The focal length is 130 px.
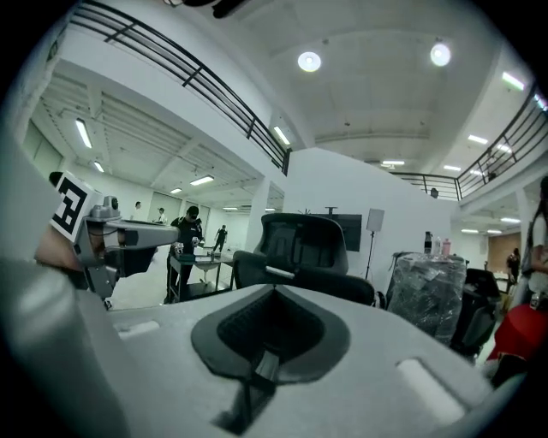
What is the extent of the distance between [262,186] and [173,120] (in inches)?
75.59

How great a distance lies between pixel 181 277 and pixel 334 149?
7.739 metres

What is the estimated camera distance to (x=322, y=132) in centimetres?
526.1

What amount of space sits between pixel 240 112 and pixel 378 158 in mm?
7276

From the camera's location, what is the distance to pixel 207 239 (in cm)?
653.6

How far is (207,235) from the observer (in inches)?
256.63

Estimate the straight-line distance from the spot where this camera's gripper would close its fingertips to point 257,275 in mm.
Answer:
321

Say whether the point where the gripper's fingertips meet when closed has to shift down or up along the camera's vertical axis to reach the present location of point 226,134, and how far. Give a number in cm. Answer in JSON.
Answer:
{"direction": "up", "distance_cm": 136.8}

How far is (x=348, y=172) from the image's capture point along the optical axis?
2.637 m

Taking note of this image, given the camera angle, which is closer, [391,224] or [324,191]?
[391,224]

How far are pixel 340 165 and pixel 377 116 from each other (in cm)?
381.9

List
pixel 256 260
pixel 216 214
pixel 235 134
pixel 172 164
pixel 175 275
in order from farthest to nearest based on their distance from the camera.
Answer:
1. pixel 216 214
2. pixel 172 164
3. pixel 235 134
4. pixel 175 275
5. pixel 256 260

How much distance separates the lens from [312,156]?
3189 millimetres

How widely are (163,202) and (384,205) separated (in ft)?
25.637

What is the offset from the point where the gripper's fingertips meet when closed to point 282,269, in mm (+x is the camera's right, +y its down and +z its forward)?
(27, 85, 227)

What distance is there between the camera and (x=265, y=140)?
300.6 centimetres

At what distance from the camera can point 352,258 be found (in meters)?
2.122

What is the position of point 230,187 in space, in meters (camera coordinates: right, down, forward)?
(-1.412, -0.978, 3.875)

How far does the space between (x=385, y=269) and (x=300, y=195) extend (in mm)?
2390

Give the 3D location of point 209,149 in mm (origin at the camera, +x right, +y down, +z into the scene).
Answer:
(-1301, -1367, 2191)

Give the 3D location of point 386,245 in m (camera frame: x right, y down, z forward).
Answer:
(1.998, 0.474, 1.885)

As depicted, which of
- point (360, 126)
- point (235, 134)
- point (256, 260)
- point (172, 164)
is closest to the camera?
point (256, 260)

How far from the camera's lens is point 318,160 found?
10.052 ft

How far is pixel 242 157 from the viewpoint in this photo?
6.816 feet

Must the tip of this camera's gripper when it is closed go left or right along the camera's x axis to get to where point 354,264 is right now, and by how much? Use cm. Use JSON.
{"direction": "right", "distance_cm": 145.4}

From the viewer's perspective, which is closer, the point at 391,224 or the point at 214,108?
the point at 214,108

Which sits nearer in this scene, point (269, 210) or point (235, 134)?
point (235, 134)
